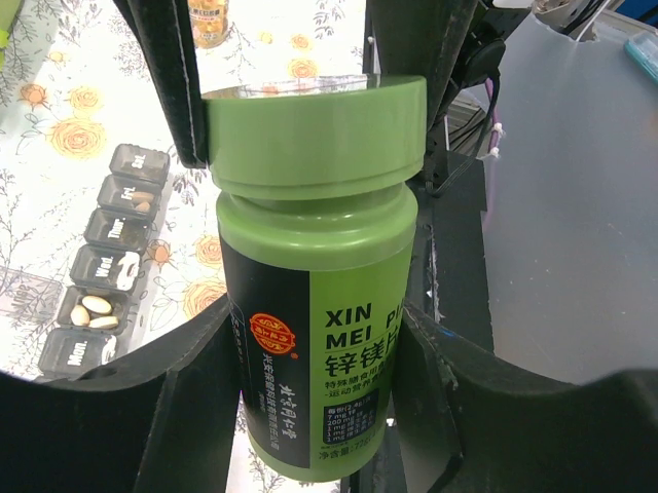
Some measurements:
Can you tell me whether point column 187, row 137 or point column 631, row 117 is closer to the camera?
point column 187, row 137
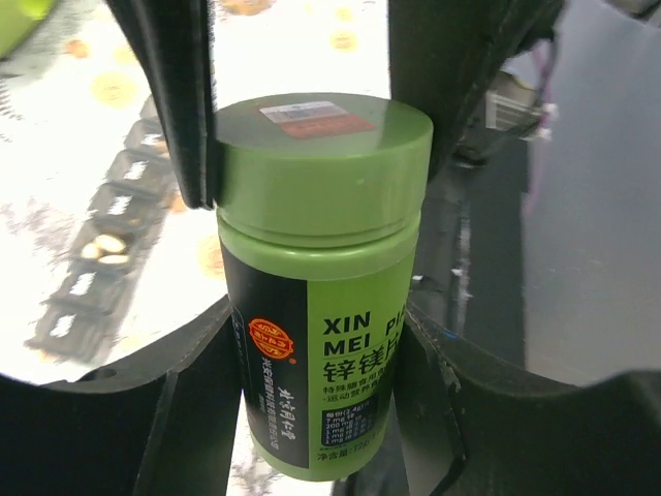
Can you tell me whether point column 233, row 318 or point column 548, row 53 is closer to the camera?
point column 233, row 318
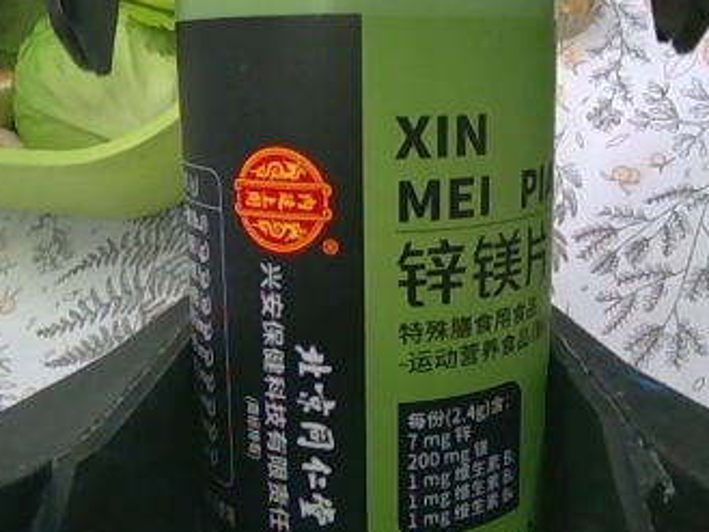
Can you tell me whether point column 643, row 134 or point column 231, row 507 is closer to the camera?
point column 231, row 507
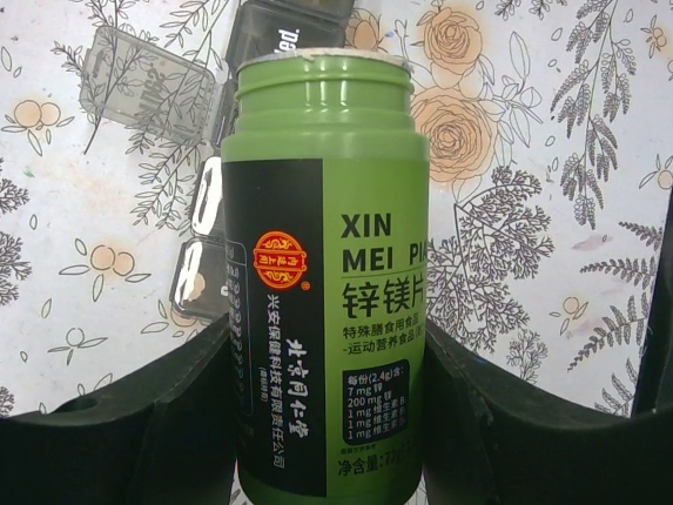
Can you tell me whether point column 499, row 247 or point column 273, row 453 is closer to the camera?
point column 273, row 453
